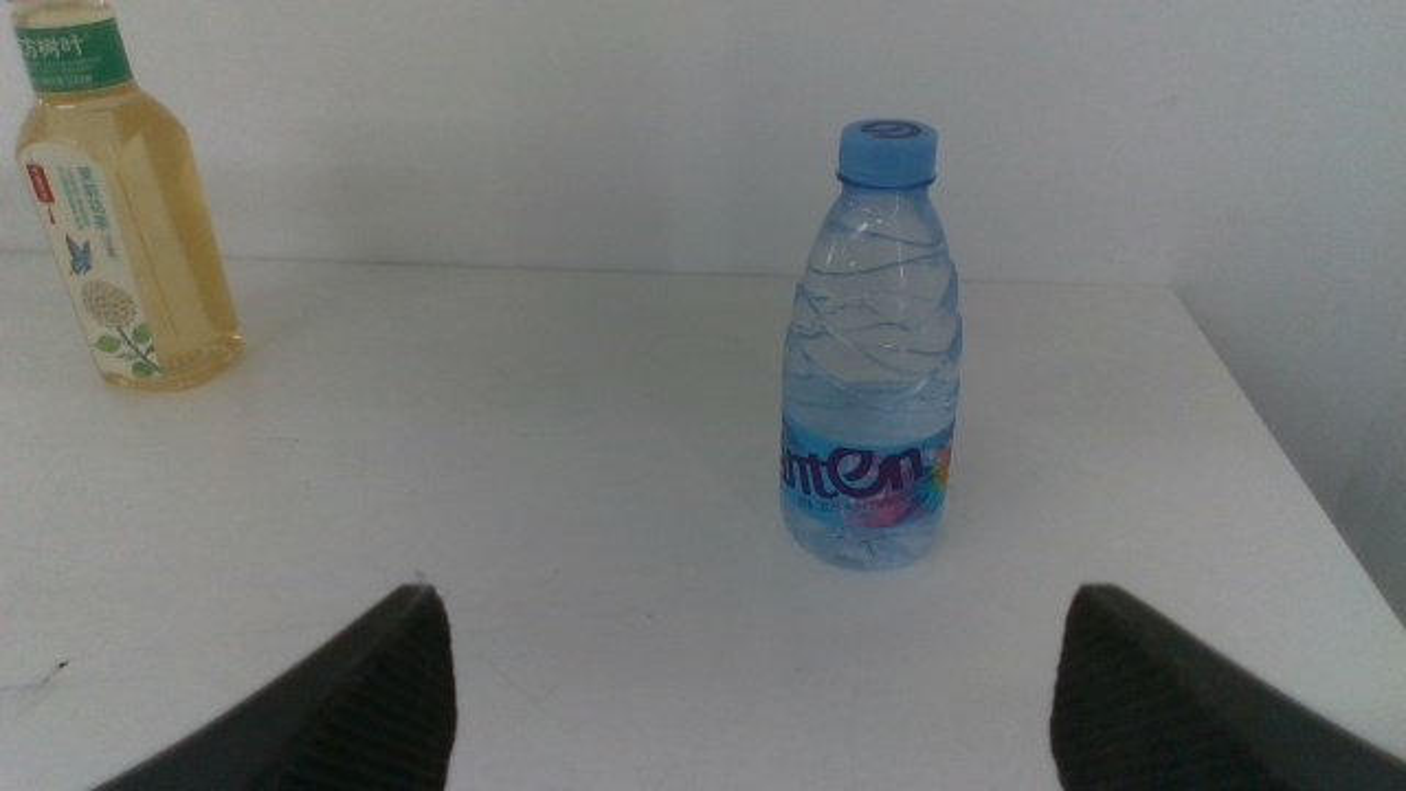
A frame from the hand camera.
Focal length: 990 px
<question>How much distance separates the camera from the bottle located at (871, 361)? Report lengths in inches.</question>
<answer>It's 13.4 inches away.</answer>
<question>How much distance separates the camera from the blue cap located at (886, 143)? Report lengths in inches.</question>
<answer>It's 12.3 inches away.</answer>
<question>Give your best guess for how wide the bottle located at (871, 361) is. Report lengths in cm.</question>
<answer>Something like 6.1 centimeters.</answer>
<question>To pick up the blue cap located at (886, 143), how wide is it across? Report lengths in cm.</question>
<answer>Maybe 3.0 centimeters.</answer>
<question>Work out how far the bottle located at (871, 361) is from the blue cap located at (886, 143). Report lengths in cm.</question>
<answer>I'd say 7.3 centimeters.</answer>
